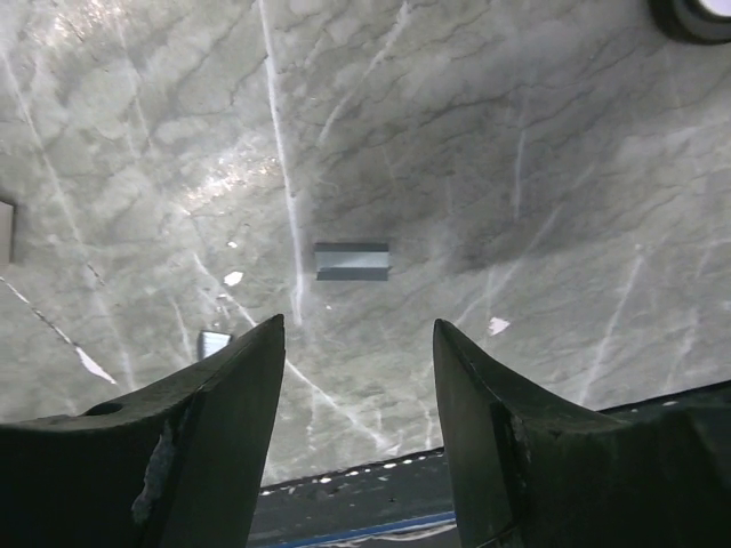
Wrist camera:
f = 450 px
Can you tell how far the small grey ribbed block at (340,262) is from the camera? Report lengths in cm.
The small grey ribbed block at (340,262) sits about 17 centimetres away.
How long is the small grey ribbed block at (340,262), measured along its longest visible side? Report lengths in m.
I'd say 0.03 metres.
